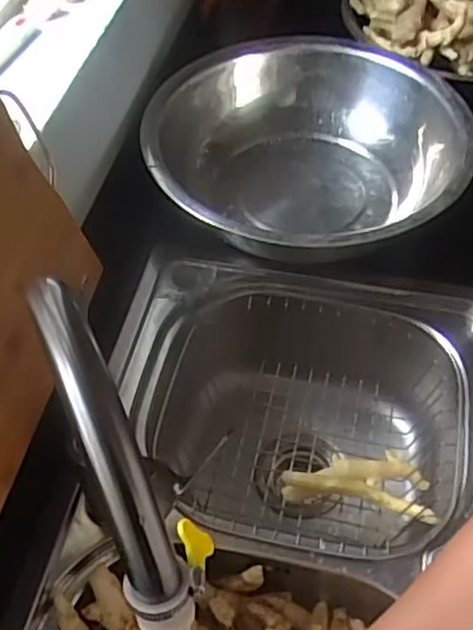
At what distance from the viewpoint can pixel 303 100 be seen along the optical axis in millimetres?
962

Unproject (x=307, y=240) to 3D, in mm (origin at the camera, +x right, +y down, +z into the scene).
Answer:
(72, -75, 714)

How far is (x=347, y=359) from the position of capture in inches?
33.48

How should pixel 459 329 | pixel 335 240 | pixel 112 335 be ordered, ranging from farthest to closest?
pixel 112 335, pixel 459 329, pixel 335 240

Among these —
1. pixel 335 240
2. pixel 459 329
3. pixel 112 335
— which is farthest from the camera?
pixel 112 335

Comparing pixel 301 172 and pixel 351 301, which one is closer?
pixel 351 301

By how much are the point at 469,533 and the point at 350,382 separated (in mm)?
444

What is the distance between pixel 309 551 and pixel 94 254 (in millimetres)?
336

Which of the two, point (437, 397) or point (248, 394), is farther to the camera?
point (248, 394)

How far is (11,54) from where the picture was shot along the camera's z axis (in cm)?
73.6

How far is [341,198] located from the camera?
900 millimetres

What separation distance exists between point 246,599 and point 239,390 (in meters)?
0.284

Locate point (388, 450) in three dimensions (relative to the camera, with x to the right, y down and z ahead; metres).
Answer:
(0.169, 0.152, 0.777)

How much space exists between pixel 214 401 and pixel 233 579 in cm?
26.4

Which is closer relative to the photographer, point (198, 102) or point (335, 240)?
point (335, 240)

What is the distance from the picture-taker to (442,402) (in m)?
0.739

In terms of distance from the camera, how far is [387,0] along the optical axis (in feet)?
3.244

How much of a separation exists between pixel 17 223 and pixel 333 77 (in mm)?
546

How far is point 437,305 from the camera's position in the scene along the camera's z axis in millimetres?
802

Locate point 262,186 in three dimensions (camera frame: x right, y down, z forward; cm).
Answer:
(3.3, -16.4, 90.0)

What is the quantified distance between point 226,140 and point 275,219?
147mm

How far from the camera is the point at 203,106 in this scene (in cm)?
92.1

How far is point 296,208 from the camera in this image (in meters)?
0.893
